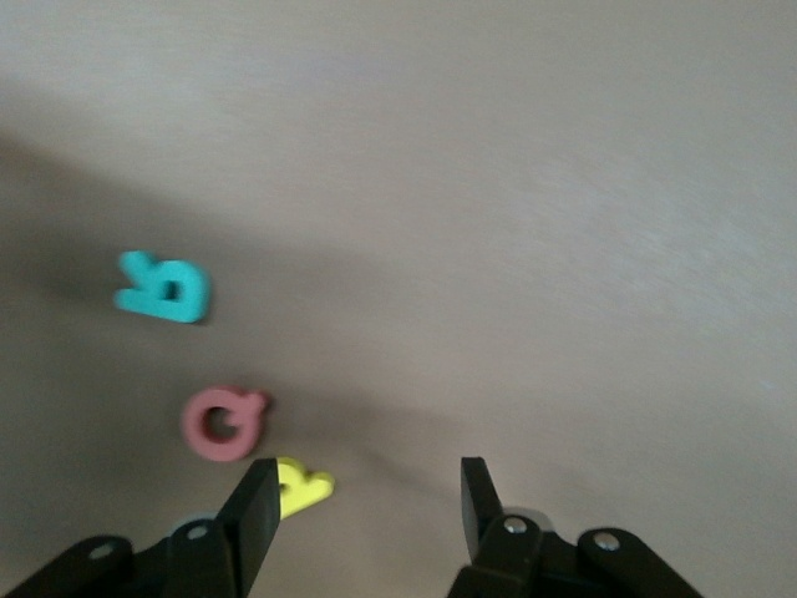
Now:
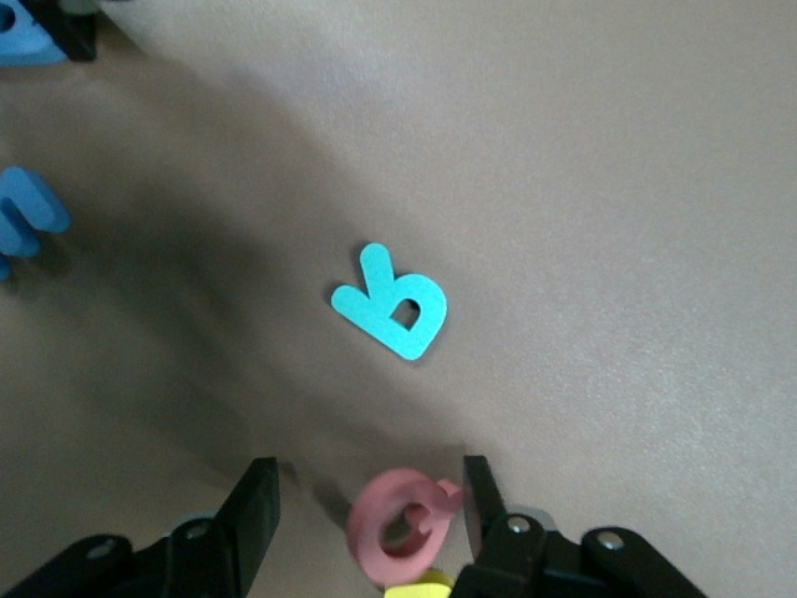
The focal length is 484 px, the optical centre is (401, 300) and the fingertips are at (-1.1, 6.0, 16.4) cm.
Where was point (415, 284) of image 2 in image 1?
[171, 269]
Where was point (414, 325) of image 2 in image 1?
[182, 298]
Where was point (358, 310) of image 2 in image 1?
[136, 302]
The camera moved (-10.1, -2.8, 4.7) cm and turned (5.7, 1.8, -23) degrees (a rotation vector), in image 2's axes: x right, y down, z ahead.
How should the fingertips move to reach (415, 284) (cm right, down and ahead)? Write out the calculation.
Same point in image 1: (171, 269)
Lens distortion: small
With the camera's turn undone = (171, 269) rotated by (-5.7, -1.8, 23) degrees = (176, 225)
Disparity in x = 176 - 415 = -239 px
Pixels from centre = 176 - 401 = -225 px
Depth = (focal length * move right - pixels from centre * move ahead) / disparity = (484 * (-10.1) - (-225) * 4.7) / (-239) = (-4888.4 - (-1057.5)) / (-239) = -3830.9 / (-239) = 16.0 cm
Right of the camera = (x - centre x) * depth / focal length = (415 - 401) * 16.0 / 484 = 0.5 cm
Down from the camera = (y - centre y) * depth / focal length = (284 - 300) * 16.0 / 484 = -0.5 cm
From the fingertips = (right, down, depth) - fingertips = (0.5, -0.5, 16.0) - (-1.1, 6.0, 16.4) = (1.6, -6.5, -0.4) cm
Between the fingers? no
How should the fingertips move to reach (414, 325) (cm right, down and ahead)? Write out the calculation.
Same point in image 1: (182, 298)
Lens distortion: small
With the camera's turn undone = (182, 298) rotated by (-5.7, -1.8, 23) degrees = (174, 256)
Disparity in x = 174 - 414 = -240 px
Pixels from centre = 174 - 401 = -227 px
Depth = (focal length * move right - pixels from centre * move ahead) / disparity = (484 * (-10.1) - (-227) * 4.7) / (-240) = (-4888.4 - (-1066.9)) / (-240) = -3821.5 / (-240) = 15.9 cm
Right of the camera = (x - centre x) * depth / focal length = (414 - 401) * 15.9 / 484 = 0.4 cm
Down from the camera = (y - centre y) * depth / focal length = (325 - 300) * 15.9 / 484 = 0.8 cm
From the fingertips = (right, down, depth) - fingertips = (0.4, 0.8, 15.9) - (-1.1, 6.0, 16.4) = (1.5, -5.2, -0.5) cm
Between the fingers? no
